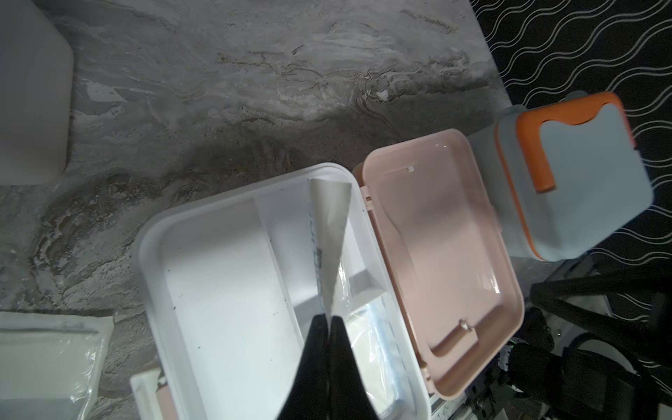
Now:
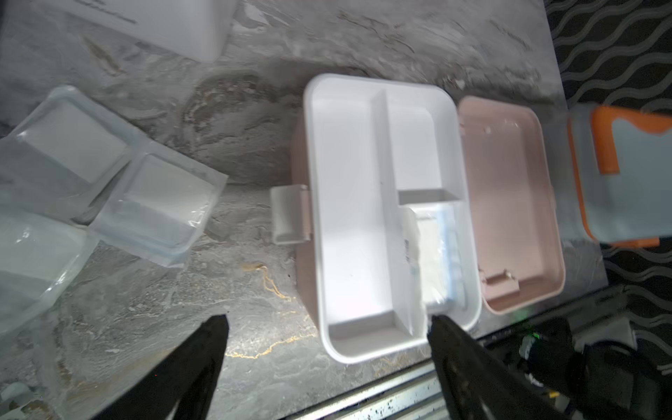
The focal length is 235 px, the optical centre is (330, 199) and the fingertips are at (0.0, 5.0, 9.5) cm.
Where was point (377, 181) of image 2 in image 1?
[280, 300]
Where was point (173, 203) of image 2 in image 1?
[44, 383]
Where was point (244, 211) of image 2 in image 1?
[148, 347]
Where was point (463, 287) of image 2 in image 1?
[409, 384]
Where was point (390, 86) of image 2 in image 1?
[259, 191]
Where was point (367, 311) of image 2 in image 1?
out of view
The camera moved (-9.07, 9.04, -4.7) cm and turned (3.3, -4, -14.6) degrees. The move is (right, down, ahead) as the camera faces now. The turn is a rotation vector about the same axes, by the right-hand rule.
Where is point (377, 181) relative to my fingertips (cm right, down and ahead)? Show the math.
In image 1: (280, 300)
Lens distortion: small
With the camera's turn undone = (280, 300) rotated by (-3.3, 4, 14.6) degrees = (270, 300)
Parallax in y = 300 − 181 = 119 px
Pixels from centre = 300 − 199 = 101 px
Depth = (focal length × move down − pixels from centre × move ahead) / parallax = (235 × 9.04 − 101 × (-4.7)) / 119 = (2124.4 − (-474.7)) / 119 = 2599.1 / 119 = 21.8 cm
Right of the camera ≈ 4.3 cm
Down from the camera ≈ -1.5 cm
Offset = (right, down, depth) − fingertips = (4.3, -1.5, 21.8) − (0.0, 5.0, 9.5) = (4.3, -6.5, 12.3) cm
Between the fingers? no
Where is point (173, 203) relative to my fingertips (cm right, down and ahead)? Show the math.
In image 1: (44, 383)
Lens distortion: small
With the camera's turn undone = (44, 383) rotated by (-3.3, 4, 14.6) degrees = (37, 315)
Parallax in x = 37 − 173 = -136 px
Pixels from centre = 37 − 330 = -293 px
Depth = (focal length × move right − pixels from centre × move ahead) / parallax = (235 × (-9.07) − (-293) × (-4.7)) / (-136) = (-2131.45 − 1377.1) / (-136) = -3508.55 / (-136) = 25.8 cm
Right of the camera = (x − centre x) × depth / focal length = (173 − 330) × 25.8 / 235 = -17.2 cm
Down from the camera = (y − centre y) × depth / focal length = (203 − 199) × 25.8 / 235 = 0.4 cm
Offset = (right, down, depth) − fingertips = (-17.2, 0.4, 25.8) − (0.0, 5.0, 9.5) = (-17.2, -4.6, 16.3) cm
Between the fingers? no
